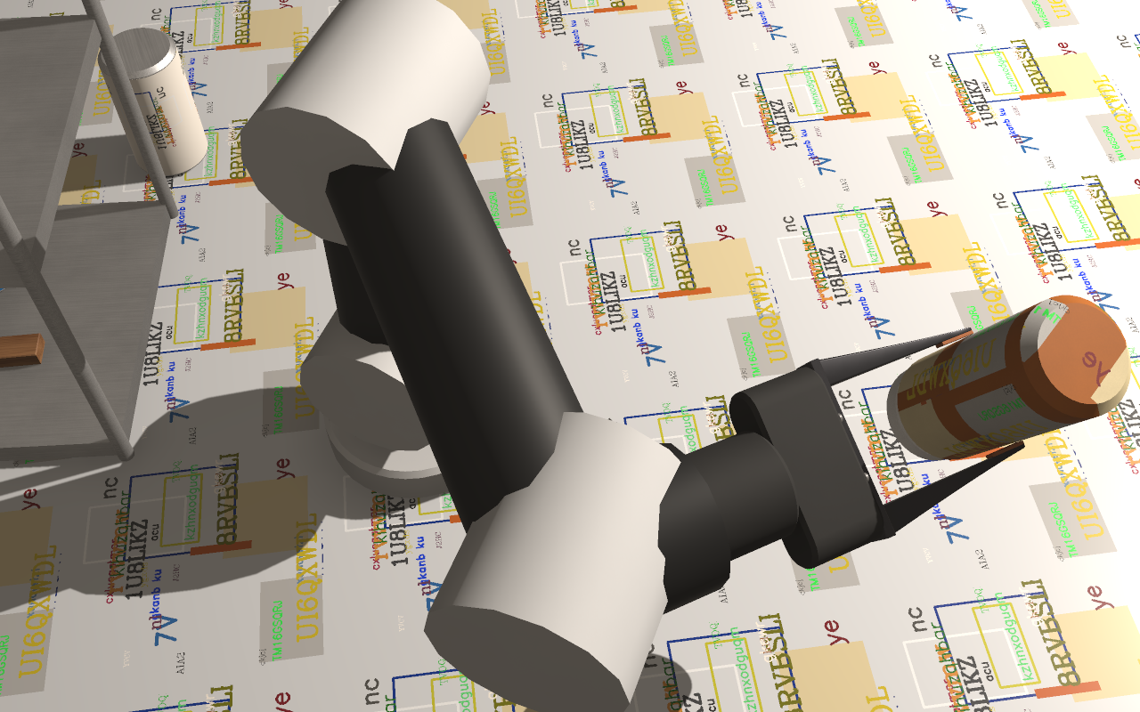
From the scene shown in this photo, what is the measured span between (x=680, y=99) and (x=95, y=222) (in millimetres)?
544

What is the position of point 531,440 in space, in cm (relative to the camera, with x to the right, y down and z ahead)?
(-1.9, 4.1, 62.7)

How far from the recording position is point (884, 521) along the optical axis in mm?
683

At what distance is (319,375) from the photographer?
34.97 inches

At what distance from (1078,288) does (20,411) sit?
86.1 cm

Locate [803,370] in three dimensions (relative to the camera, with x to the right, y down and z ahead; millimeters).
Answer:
(125, 8, 691)

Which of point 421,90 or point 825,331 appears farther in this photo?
point 825,331

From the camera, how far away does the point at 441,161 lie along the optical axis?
69.9 centimetres

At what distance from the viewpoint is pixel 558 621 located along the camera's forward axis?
1.872 feet

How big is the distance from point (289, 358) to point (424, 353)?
42.4 cm

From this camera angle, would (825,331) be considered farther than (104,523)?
Yes

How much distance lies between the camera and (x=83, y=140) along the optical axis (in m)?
1.211

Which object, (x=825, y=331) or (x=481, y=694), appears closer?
(x=481, y=694)

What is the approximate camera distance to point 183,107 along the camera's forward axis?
113.4 centimetres

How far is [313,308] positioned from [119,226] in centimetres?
19.2

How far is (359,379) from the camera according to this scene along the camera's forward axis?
0.873 m

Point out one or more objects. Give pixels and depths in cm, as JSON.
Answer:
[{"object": "can", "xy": [159, 99], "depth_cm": 110.8}]

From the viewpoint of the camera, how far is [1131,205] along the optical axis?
3.734 feet
